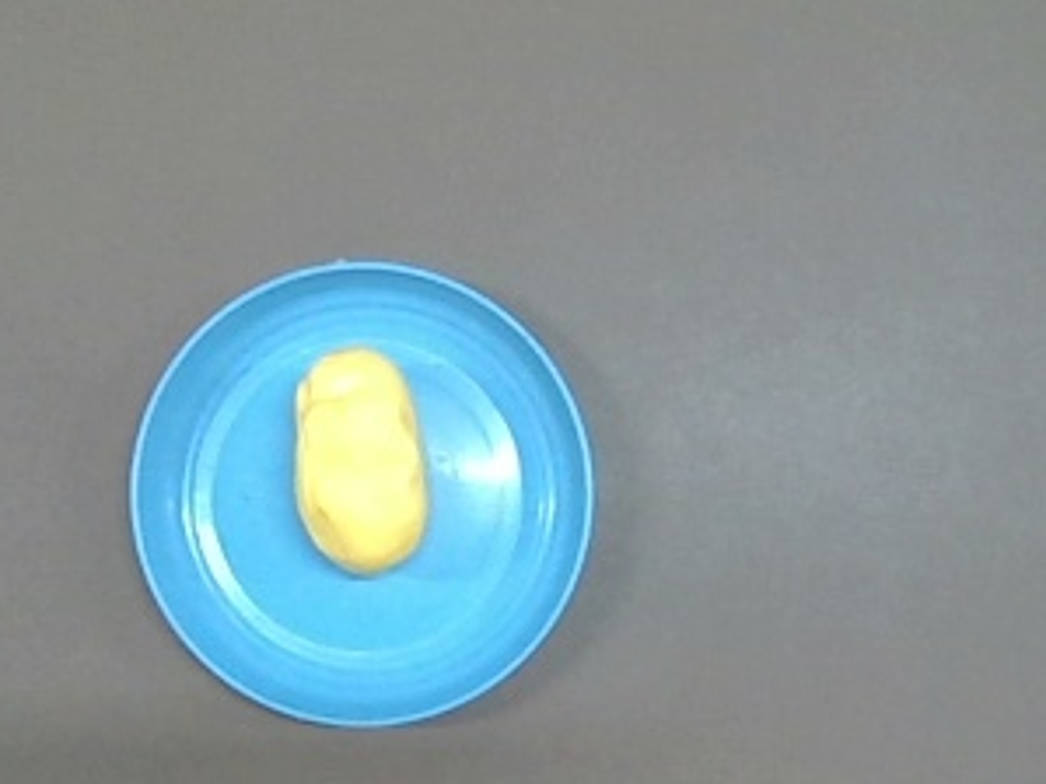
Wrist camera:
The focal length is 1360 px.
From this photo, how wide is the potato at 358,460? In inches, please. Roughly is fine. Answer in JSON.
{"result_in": 2}

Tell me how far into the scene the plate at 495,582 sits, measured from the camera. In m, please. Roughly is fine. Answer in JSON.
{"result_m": 0.59}

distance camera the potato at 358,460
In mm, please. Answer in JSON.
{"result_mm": 550}

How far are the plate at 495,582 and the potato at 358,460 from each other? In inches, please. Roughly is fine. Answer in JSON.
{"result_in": 3}

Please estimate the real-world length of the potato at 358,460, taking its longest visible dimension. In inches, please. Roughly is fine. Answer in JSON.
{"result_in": 4}

